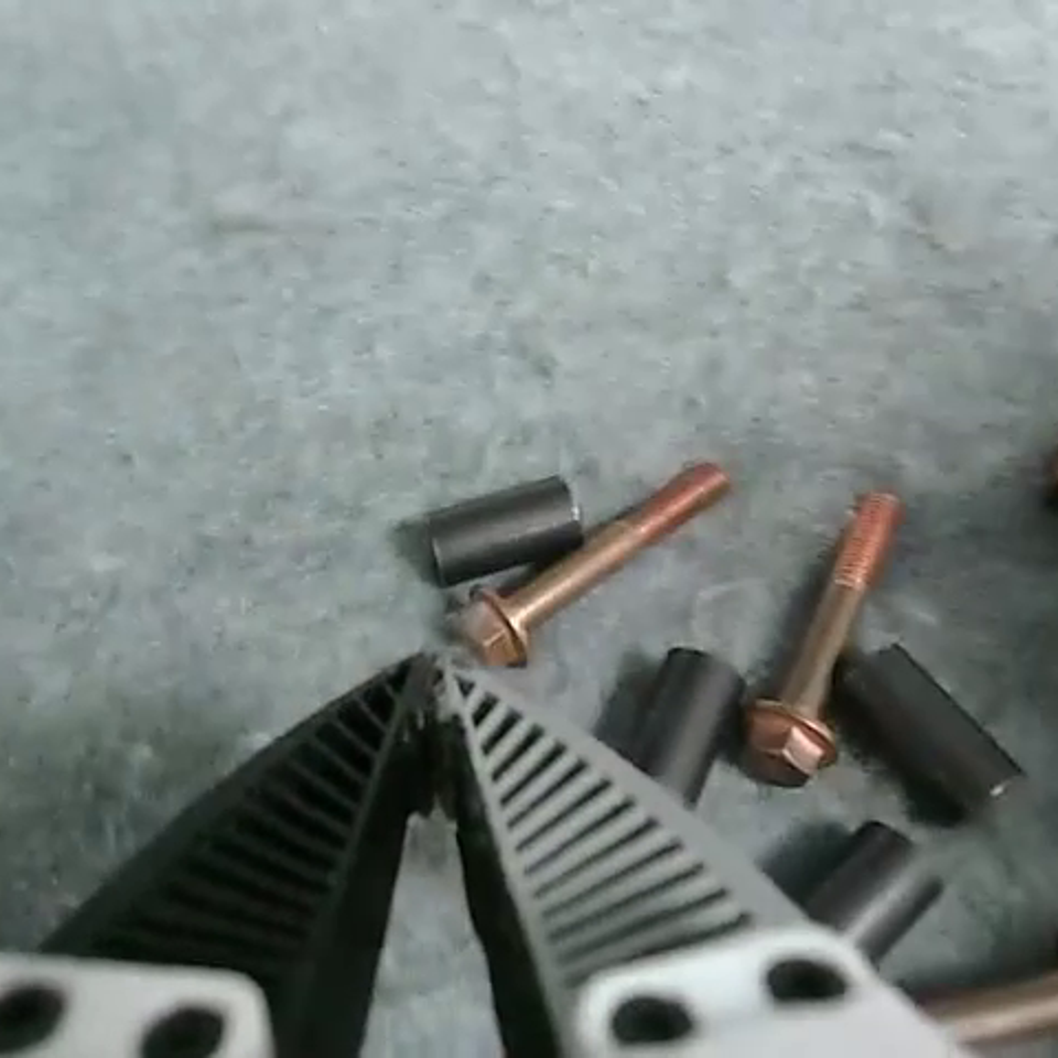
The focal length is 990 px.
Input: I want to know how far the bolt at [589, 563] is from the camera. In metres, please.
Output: Roughly 0.216 metres.
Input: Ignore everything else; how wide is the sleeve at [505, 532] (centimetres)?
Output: Probably around 1.7 centimetres.
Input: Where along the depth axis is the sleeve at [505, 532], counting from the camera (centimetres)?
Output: That's 21.6 centimetres.
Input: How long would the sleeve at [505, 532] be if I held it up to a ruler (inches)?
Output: About 1.3 inches, I think.
